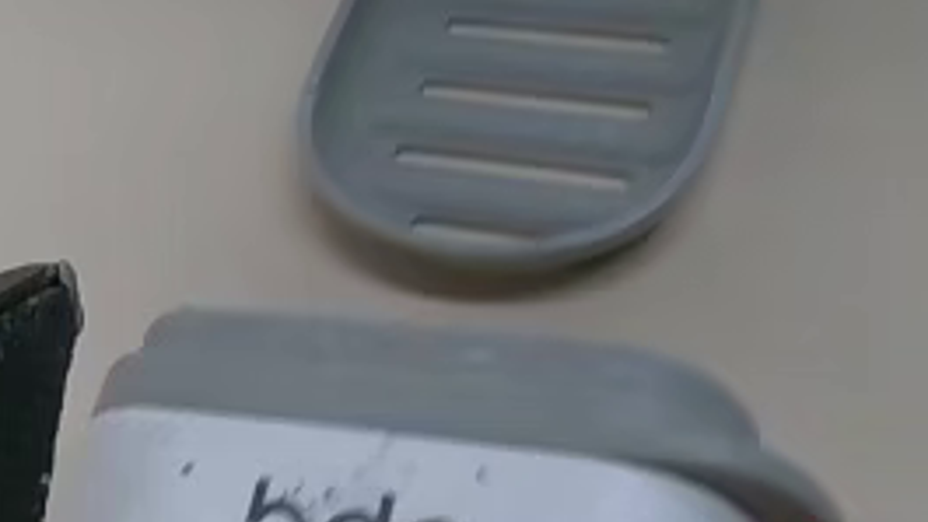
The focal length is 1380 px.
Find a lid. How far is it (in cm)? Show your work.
Pixel: (449, 383)
Edge pixels: (153, 328), (820, 488)
Size in the image = sqrt((820 - 153)**2 + (488 - 328)**2) = 686 px
True size ~ 6.4 cm
Distance from the camera = focal length * true size / size in the image = 1380 * 6.4 / 686 = 12.9 cm
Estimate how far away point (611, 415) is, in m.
0.120
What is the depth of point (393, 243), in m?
0.167
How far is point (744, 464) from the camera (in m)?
0.117
